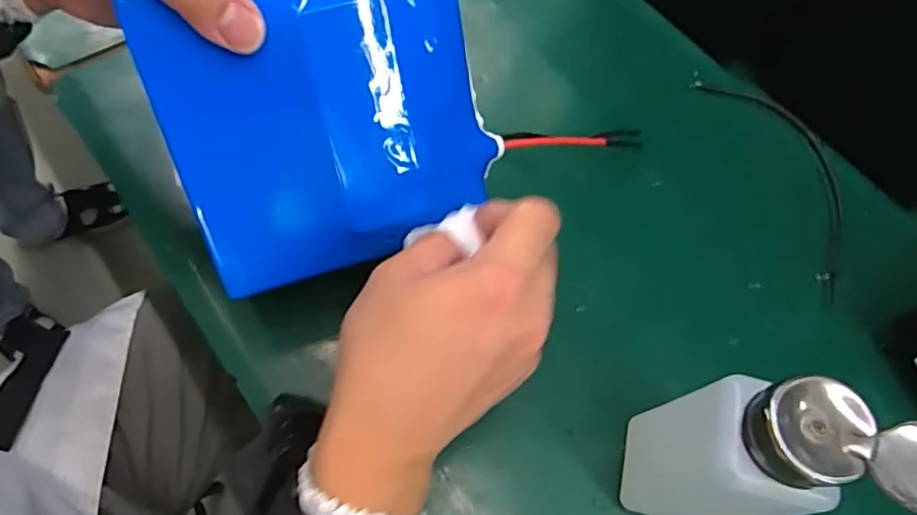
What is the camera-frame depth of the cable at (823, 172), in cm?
39.5
